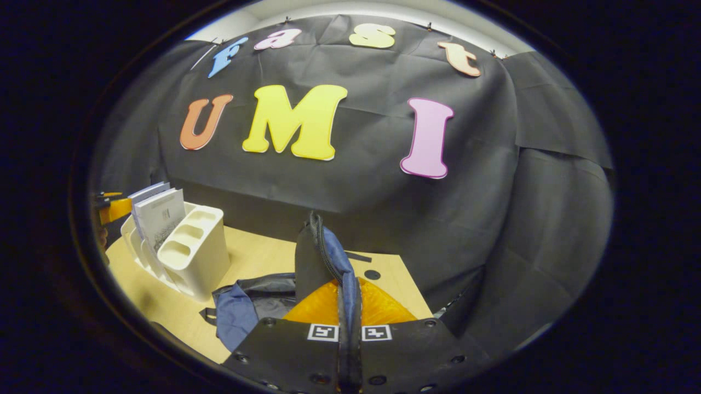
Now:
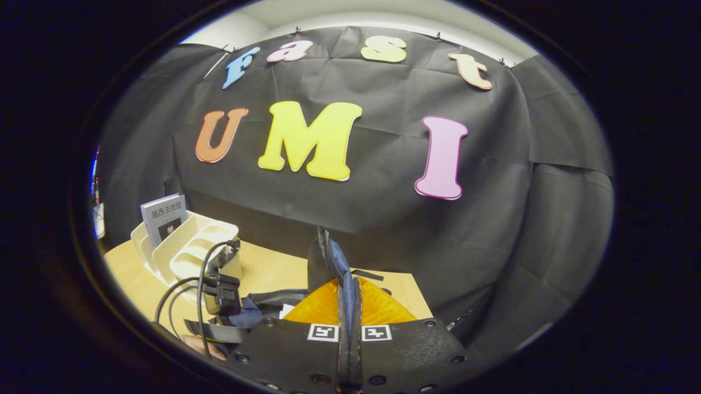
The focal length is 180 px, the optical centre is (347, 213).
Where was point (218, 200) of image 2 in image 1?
[202, 186]
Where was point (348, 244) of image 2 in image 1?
[336, 226]
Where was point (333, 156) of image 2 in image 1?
[318, 136]
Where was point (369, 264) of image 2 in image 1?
[356, 245]
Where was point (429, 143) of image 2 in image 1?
[414, 123]
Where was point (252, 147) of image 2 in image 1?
[236, 131]
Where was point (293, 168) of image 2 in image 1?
[278, 150]
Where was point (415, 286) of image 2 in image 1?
[404, 269]
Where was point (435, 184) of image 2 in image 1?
[420, 163]
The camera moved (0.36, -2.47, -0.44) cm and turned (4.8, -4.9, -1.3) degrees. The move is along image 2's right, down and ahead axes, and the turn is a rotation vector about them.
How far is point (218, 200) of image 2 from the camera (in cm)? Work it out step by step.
In image 1: (202, 186)
Lens distortion: too large to triangulate
Depth by eye ≈ 63.6 cm
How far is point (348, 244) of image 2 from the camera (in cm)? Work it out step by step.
In image 1: (336, 226)
Lens distortion: small
Without the rotation = (336, 226) rotated by (-4.8, 4.9, 1.3) degrees = (351, 241)
Parallax in x = 351 − 348 = 3 px, too small to triangulate
Depth by eye ≈ 62.1 cm
